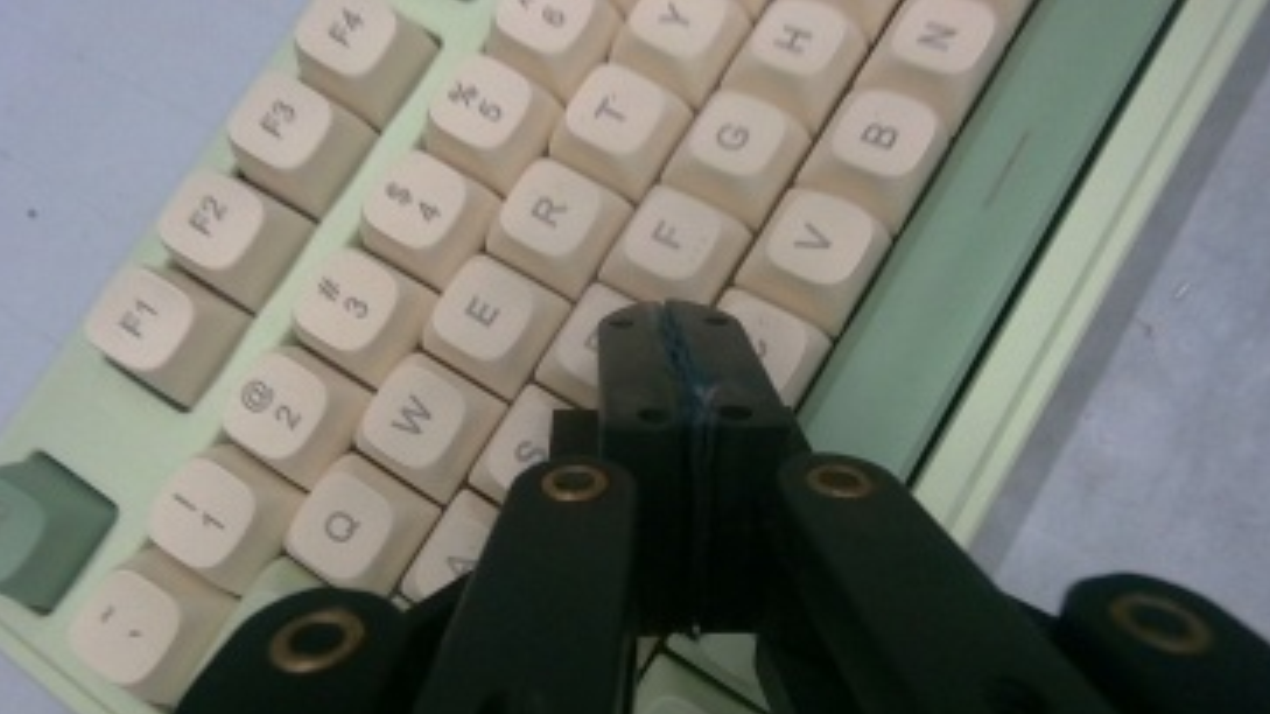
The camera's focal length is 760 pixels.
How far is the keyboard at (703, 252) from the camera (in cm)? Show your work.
Real span: about 19.6 cm
Edges: (5, 434), (1193, 125)
Span in pixels = sqrt((1193 - 5)^2 + (434 - 125)^2) = 1228 px
Distance from the camera = focal length * real span / span in pixels = 760 * 19.6 / 1228 = 12.1 cm
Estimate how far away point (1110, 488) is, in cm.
12.1
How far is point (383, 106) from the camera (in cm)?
12.6
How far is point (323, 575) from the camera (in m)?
0.109
